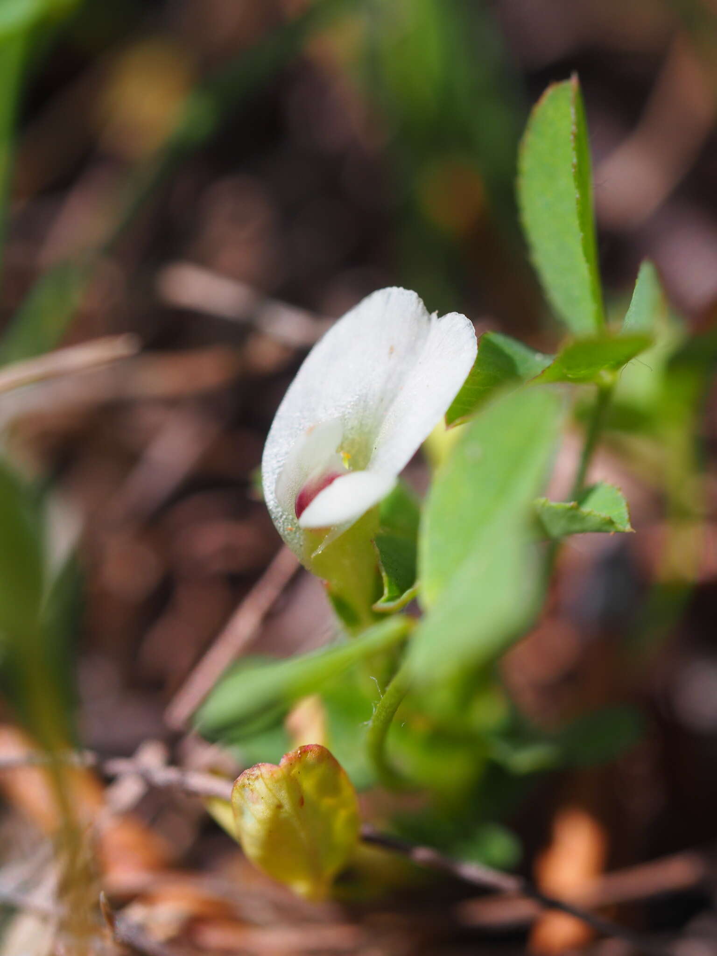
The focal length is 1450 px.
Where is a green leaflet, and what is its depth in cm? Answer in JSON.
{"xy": [483, 535], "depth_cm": 5.3}
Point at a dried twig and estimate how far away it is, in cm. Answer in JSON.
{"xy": [231, 639], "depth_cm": 7.9}
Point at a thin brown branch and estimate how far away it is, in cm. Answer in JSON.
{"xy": [598, 890], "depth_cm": 7.9}
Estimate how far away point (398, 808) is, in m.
0.08
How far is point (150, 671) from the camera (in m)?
0.10
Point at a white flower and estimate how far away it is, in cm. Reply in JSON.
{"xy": [362, 413], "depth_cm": 6.0}
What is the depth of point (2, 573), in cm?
5.5
